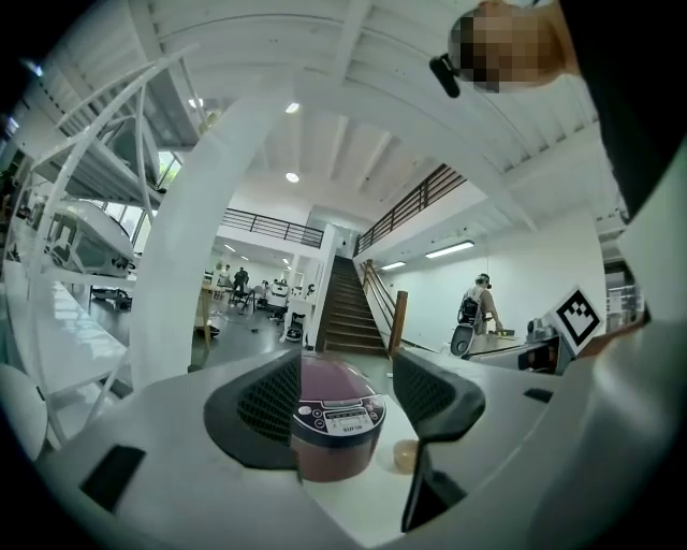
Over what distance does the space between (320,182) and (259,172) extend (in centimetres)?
286.4

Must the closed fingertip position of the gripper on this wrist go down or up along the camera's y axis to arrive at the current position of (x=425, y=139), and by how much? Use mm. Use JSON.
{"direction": "up", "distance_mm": 1261}

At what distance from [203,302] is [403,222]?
12.340ft

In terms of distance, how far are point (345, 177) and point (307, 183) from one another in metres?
1.743

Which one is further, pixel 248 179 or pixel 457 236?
pixel 248 179

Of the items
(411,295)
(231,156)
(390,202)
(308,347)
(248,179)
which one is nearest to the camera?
(231,156)

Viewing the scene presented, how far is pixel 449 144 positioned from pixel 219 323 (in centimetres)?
409.5

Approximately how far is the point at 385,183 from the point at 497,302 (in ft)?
20.875

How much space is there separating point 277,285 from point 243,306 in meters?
1.343

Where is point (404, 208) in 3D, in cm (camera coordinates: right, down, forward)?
(147.7, -165.8, 393.8)

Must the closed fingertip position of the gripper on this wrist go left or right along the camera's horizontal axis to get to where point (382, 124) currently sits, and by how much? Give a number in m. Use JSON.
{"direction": "right", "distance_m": 0.287}

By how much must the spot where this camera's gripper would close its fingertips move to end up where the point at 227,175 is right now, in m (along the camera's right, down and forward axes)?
(-0.626, -0.550, 0.531)

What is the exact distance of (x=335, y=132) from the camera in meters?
4.500

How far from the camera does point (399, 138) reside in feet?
3.780

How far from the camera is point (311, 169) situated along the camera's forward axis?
644.8cm

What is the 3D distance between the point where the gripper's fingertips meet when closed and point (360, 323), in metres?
3.451

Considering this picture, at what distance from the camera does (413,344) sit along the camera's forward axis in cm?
388.4

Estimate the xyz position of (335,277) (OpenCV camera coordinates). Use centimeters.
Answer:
(-20.0, 8.9, 264.6)

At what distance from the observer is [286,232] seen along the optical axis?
6.280 meters

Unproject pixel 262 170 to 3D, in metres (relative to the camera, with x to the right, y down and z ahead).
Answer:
(-3.867, -4.642, 6.126)

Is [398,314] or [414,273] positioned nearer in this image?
[398,314]

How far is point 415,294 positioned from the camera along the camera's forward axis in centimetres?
433.7

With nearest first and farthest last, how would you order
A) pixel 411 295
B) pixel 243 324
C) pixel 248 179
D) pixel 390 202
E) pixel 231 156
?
pixel 231 156, pixel 243 324, pixel 411 295, pixel 248 179, pixel 390 202

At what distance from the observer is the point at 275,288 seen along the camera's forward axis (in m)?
5.202

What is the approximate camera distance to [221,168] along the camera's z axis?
1.925ft

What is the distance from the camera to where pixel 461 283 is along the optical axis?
2.998m

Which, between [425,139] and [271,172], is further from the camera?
[271,172]
